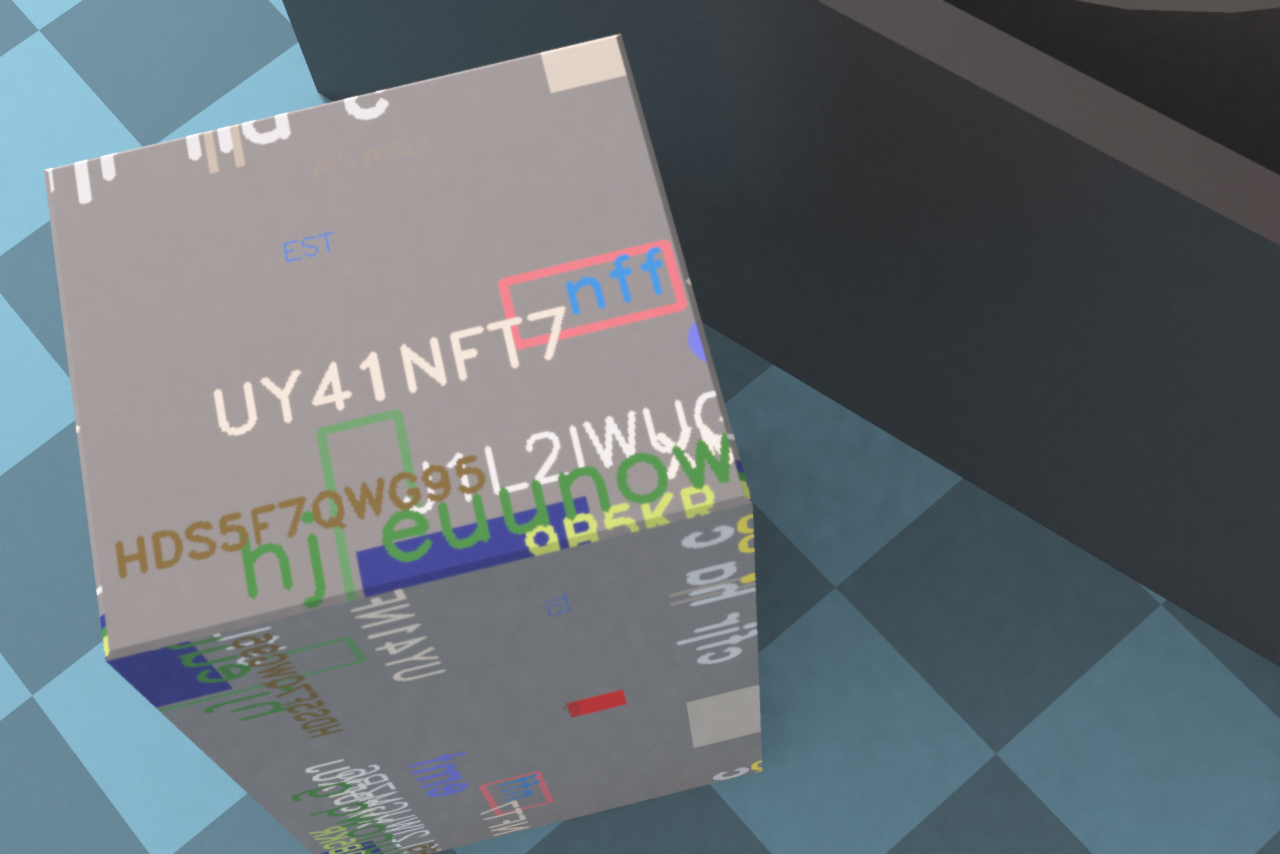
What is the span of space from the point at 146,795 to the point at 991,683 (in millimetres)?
150

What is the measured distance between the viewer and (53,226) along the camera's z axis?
0.243 meters

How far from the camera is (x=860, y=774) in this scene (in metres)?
0.337

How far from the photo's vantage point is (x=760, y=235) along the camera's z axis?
327mm

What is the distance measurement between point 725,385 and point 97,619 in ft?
0.407

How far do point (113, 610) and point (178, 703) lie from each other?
2.1 cm

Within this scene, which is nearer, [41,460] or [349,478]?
[349,478]

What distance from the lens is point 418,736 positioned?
0.273 m

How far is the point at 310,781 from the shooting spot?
0.919 feet

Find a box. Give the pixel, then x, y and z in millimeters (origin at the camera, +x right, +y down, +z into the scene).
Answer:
(414, 457), at (-26, 4, 227)

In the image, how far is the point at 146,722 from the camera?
349 mm

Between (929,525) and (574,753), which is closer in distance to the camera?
(574,753)

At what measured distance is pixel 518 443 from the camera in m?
0.226

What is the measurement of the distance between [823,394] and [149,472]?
0.546 ft

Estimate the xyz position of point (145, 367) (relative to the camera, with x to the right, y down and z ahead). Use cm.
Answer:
(-5.9, -0.7, 23.4)

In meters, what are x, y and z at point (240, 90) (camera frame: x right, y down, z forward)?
(-0.083, -0.070, 0.403)

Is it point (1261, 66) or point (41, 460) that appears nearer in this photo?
point (1261, 66)

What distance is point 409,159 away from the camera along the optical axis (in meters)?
0.243
